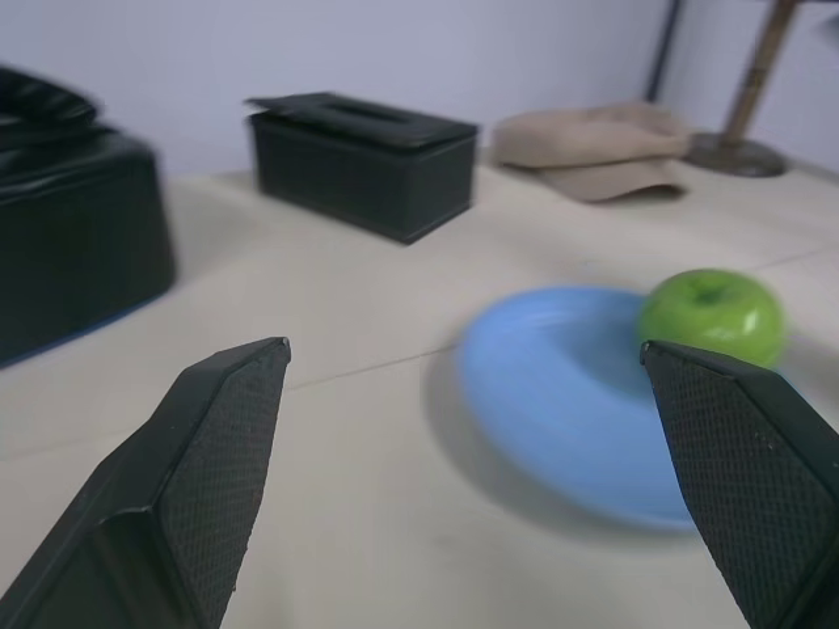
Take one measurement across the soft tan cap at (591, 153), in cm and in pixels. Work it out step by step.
Actual size ≈ 21.0 cm
Edges: (502, 162), (688, 144)
Apparent size = sqrt((688 - 502)^2 + (162 - 144)^2) = 187 px
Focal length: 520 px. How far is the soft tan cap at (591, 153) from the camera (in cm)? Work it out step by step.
Depth = focal length * actual size / apparent size = 520 * 21.0 / 187 = 58.4 cm
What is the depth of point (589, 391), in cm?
29.8
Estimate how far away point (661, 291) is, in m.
0.302
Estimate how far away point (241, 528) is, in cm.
7.4
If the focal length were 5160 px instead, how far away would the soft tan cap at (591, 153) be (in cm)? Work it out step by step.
Depth = focal length * actual size / apparent size = 5160 * 21.0 / 187 = 579.5 cm
